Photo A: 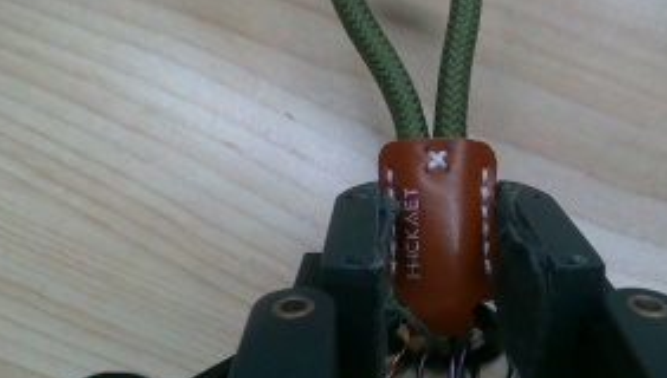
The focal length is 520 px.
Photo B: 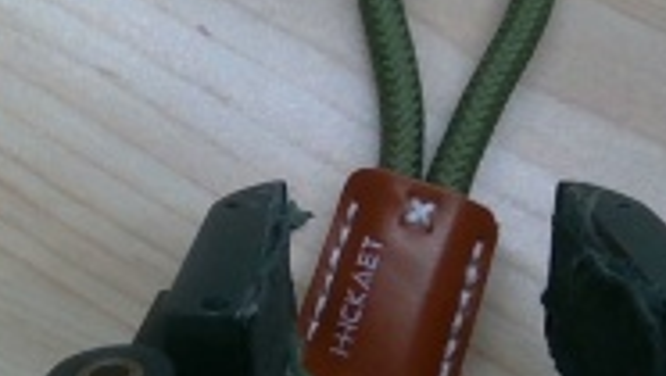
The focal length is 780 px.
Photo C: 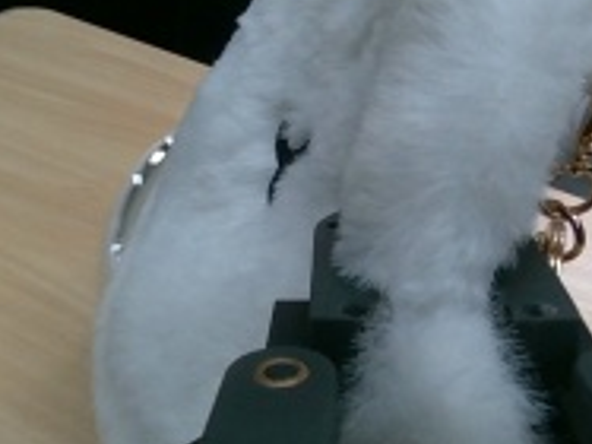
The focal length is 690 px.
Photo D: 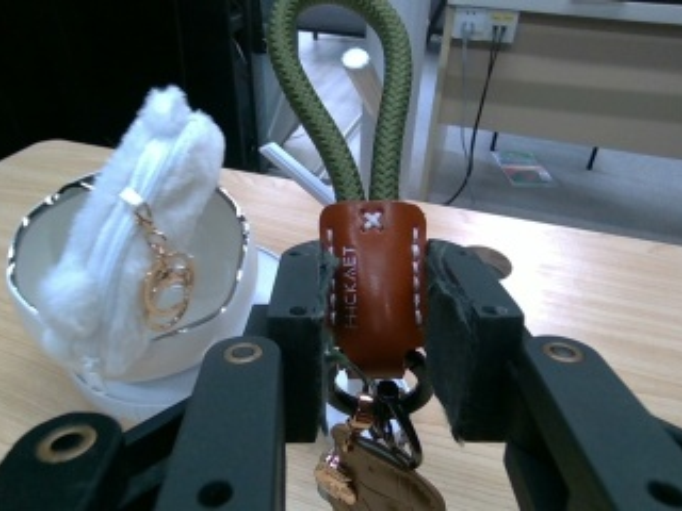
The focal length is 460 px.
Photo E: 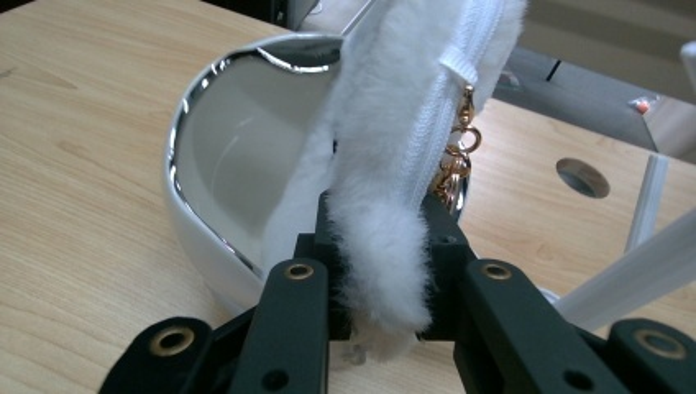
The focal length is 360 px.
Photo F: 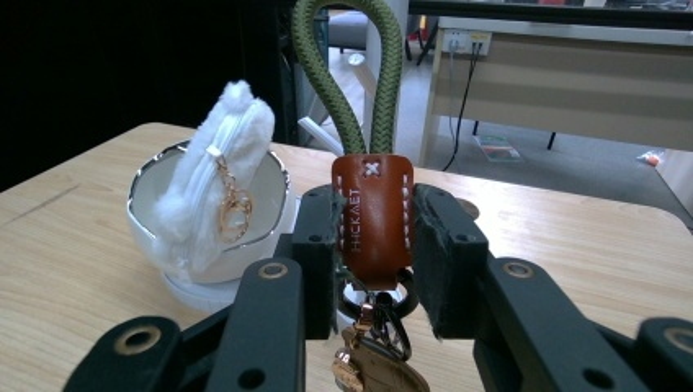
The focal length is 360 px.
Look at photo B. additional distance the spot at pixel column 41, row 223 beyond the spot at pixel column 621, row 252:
0.05 metres.
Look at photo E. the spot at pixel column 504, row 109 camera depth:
0.37 metres.
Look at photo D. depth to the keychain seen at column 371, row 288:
0.09 metres.
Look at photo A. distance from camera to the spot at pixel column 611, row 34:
0.14 metres.
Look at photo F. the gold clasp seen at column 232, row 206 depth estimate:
0.24 metres.
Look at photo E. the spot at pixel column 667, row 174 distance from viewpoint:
0.35 metres.
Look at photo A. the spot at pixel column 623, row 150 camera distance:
0.13 metres.
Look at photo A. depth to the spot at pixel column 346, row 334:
0.08 metres.
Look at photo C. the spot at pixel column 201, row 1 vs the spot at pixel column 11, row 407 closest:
The spot at pixel column 11, row 407.
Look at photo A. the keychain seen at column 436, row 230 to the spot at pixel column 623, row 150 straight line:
0.07 metres.
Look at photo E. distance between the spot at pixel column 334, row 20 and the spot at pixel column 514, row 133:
1.66 metres.
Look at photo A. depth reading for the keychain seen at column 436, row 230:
0.09 metres.
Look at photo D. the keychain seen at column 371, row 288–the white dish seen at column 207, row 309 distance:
0.18 metres.
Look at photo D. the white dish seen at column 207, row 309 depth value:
0.25 metres.
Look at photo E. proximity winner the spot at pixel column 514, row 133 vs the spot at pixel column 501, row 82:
The spot at pixel column 514, row 133.
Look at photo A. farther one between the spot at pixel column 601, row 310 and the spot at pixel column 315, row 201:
The spot at pixel column 315, row 201.
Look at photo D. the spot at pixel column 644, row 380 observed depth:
0.31 metres.
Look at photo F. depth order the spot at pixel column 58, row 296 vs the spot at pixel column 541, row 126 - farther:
The spot at pixel column 541, row 126.
